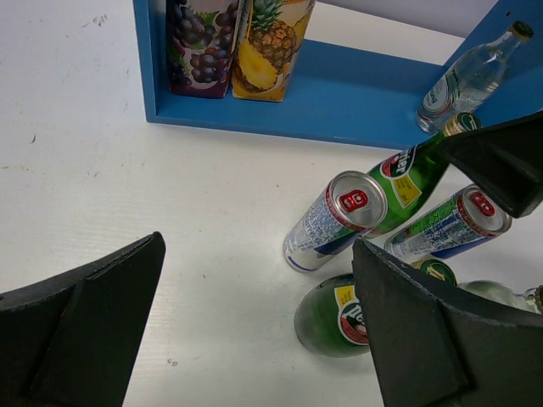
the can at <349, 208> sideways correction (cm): right 6.8
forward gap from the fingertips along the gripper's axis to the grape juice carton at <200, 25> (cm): 26.6
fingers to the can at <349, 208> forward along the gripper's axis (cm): 8.5
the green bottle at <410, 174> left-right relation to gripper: right
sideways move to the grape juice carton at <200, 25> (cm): left 6.7
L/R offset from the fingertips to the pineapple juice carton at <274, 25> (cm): right 0.6
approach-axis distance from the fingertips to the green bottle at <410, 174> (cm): 13.6
